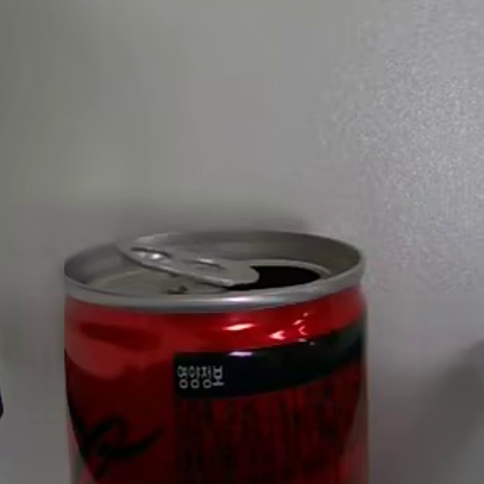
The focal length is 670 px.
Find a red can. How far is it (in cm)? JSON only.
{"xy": [212, 473], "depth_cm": 9.5}
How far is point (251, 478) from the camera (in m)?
0.095
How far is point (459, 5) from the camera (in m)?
0.133
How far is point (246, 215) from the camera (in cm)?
14.0
